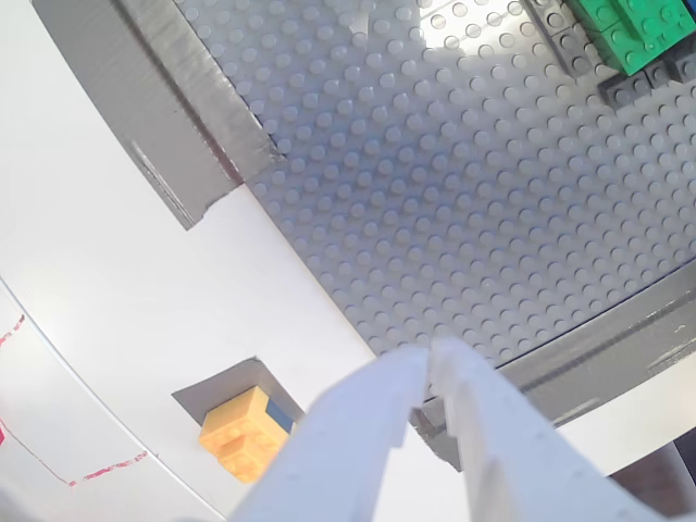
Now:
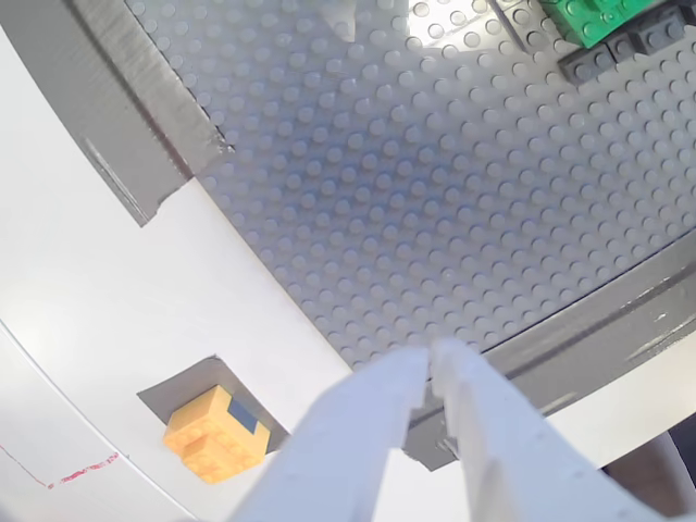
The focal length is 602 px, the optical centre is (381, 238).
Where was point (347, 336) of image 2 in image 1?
[387, 341]
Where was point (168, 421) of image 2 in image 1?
[202, 421]
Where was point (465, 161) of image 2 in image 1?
[509, 175]
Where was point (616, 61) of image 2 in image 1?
[652, 87]
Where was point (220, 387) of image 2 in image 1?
[258, 388]
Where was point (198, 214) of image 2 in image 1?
[246, 220]
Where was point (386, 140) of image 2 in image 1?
[435, 155]
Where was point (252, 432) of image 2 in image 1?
[288, 432]
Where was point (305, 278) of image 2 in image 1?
[350, 285]
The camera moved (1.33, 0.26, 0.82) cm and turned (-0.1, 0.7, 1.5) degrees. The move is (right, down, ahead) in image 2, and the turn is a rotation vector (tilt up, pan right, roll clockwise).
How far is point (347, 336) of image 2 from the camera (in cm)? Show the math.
Match in image 1: (387, 341)
Lens distortion: small
Corrected for the turn = (387, 341) rotated by (0.1, -0.7, -1.5) degrees = (382, 340)
Disparity in x = 382 - 347 = 35 px
Pixels from centre = 382 - 381 = 1 px
Depth = (focal length × move right - pixels from centre × move ahead) / disparity = (602 × 1.33 - 1 × 0.82) / 35 = (800.66 - 0.82) / 35 = 799.84 / 35 = 22.9 cm
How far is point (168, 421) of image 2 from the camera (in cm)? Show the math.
Match in image 1: (202, 421)
Lens distortion: too large to triangulate
Depth ≈ 24.2 cm
